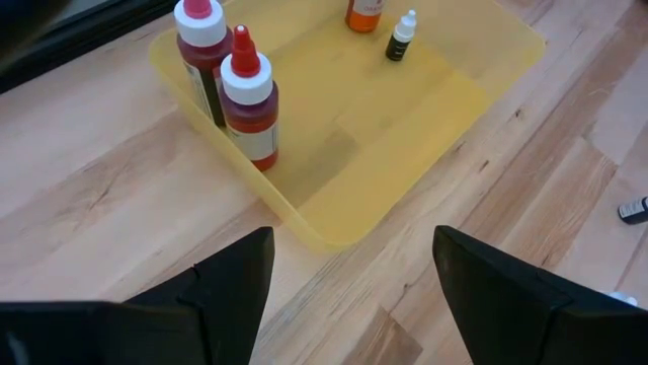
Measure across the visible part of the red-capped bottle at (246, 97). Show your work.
Real span: about 3.1 cm
Edge pixels: (221, 97), (277, 97)
Span in pixels = 277 - 221 = 56 px
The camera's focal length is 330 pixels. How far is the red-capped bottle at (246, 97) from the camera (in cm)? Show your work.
Distance = focal length * real span / span in pixels = 330 * 3.1 / 56 = 18.3 cm
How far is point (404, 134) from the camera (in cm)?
29.0
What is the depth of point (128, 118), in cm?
26.0
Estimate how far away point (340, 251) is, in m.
0.24
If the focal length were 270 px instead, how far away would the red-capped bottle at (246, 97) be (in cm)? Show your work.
Distance = focal length * real span / span in pixels = 270 * 3.1 / 56 = 14.9 cm
